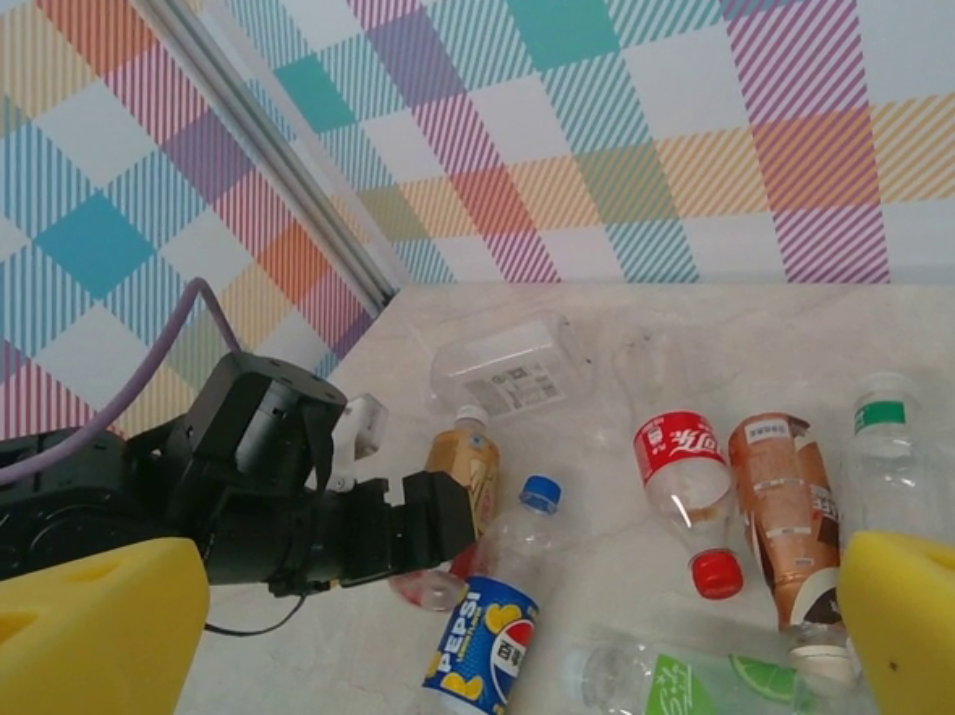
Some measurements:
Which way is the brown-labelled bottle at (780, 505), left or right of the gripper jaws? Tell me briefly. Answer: Going by the photo, right.
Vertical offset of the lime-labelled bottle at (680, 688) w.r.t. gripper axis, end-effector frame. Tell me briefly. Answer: 0.252 m down in the wrist view.
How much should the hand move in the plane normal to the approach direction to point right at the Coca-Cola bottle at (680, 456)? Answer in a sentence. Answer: In the gripper's frame, pointing the fingers straight at the Coca-Cola bottle at (680, 456) calls for a shift of 0.116 m to the right and 0.204 m down.
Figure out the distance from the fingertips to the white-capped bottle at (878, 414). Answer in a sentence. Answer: That's about 0.406 m.
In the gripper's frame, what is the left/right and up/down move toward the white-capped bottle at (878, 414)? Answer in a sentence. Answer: Aligning the claw with the white-capped bottle at (878, 414) in gripper coordinates takes 0.241 m to the right and 0.163 m down.
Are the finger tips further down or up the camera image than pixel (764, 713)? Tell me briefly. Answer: In the camera image, the finger tips appear further up.
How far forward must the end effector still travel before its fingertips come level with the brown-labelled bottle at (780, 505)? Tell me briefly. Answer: 0.237 m from the fingertips.
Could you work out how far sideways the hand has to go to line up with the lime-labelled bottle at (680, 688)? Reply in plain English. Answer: Roughly 0.089 m to the right for the lime-labelled bottle at (680, 688).
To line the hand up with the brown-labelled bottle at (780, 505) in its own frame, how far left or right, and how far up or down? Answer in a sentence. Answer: The sideways and vertical offset from the gripper's axis to the brown-labelled bottle at (780, 505) is 0.165 m to the right and 0.199 m down.
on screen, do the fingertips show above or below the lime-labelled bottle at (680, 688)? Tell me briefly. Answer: The fingertips appear above the lime-labelled bottle at (680, 688) in the picture.
